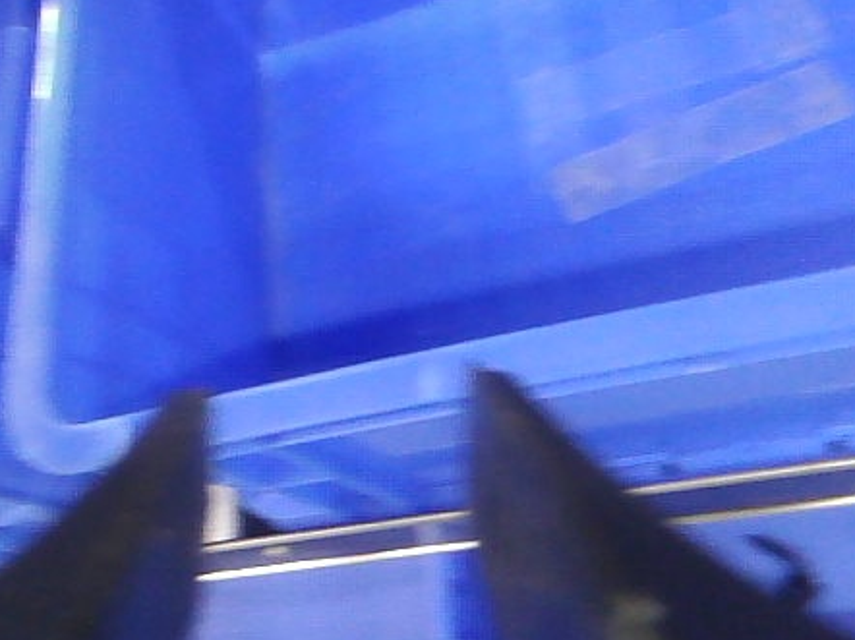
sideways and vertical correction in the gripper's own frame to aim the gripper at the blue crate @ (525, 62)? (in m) Shift 0.097 m to the right and 0.037 m down.
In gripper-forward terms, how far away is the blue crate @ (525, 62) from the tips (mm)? Looks like 372 mm.
